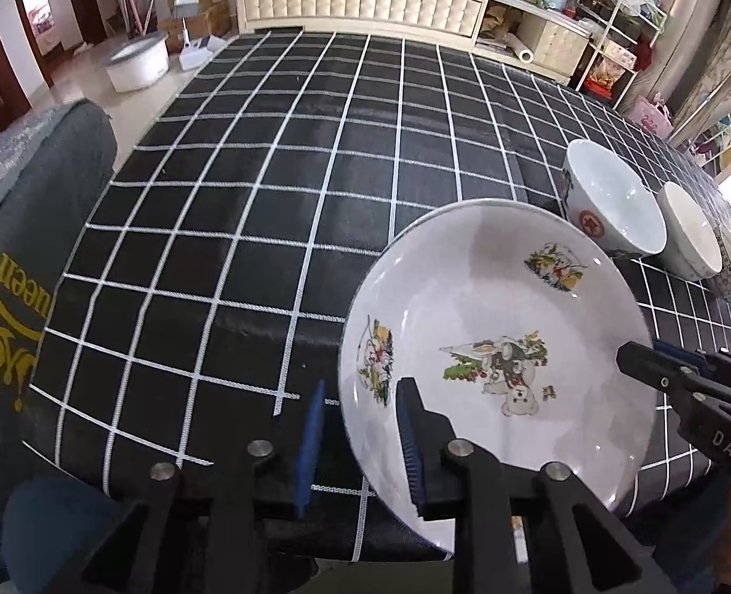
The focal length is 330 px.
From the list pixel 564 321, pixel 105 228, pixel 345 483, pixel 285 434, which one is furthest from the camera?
pixel 105 228

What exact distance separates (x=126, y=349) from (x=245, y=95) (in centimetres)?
27.0

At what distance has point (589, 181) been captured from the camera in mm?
226

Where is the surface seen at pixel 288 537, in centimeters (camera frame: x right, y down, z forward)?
(-3.9, 12.4, 13.1)

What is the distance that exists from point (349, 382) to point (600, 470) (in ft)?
0.478

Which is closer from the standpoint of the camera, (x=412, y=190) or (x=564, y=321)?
(x=564, y=321)

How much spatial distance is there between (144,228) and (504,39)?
6.239ft

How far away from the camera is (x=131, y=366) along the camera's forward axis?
0.158m

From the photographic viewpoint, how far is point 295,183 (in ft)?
0.742

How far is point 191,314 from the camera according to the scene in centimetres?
17.7

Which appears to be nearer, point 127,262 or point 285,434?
point 285,434

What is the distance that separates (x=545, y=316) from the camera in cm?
17.1

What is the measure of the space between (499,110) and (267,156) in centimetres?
26.1

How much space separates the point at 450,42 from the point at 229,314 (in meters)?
1.679

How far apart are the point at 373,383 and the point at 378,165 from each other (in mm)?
176

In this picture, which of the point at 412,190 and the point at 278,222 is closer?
the point at 278,222

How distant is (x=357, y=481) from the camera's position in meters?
0.148

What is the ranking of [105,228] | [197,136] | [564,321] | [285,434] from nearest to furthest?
[285,434] < [564,321] < [105,228] < [197,136]

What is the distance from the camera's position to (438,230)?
0.510 ft

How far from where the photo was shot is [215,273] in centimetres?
19.0

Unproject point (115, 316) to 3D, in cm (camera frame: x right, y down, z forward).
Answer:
(-16.5, 1.2, 16.9)

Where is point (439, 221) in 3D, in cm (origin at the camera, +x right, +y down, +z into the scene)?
(3.6, -3.7, 15.4)

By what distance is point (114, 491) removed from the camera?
12.2cm
